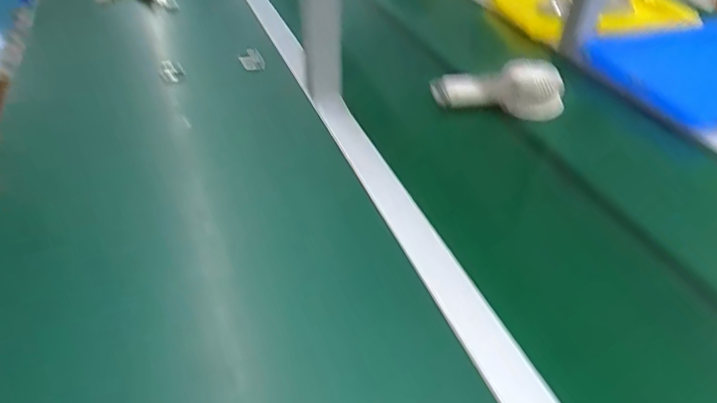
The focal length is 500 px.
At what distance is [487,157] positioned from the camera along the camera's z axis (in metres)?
0.823

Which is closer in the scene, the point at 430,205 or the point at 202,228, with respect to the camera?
the point at 430,205

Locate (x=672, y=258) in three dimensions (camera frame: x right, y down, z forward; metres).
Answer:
(0.586, 0.107, 0.938)

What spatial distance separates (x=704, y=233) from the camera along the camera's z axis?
3.013ft

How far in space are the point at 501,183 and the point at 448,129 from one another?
0.175m

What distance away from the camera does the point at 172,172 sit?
3.443 feet

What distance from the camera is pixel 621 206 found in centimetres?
91.6

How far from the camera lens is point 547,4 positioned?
0.979 m

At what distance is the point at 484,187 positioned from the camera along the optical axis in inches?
33.91

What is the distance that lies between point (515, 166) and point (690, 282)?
1.372 ft

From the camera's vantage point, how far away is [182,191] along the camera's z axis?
3.511 feet

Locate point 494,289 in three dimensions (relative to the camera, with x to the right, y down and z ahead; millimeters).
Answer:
(259, 167, 958)

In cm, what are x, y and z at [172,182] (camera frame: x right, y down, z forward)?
(-40.0, -4.0, 108.0)

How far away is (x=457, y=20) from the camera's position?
141.0cm

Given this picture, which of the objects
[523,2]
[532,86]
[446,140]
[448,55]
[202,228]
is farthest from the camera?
[448,55]

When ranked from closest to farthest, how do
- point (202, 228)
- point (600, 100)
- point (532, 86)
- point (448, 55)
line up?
point (532, 86) < point (600, 100) < point (202, 228) < point (448, 55)

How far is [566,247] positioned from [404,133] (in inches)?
16.58

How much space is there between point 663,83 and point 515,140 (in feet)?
0.846

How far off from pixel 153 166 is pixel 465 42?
2.928 feet

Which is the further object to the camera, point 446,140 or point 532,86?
point 446,140

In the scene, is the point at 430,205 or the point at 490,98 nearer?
the point at 490,98

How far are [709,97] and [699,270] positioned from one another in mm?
327

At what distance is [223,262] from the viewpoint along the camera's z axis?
1.182 m
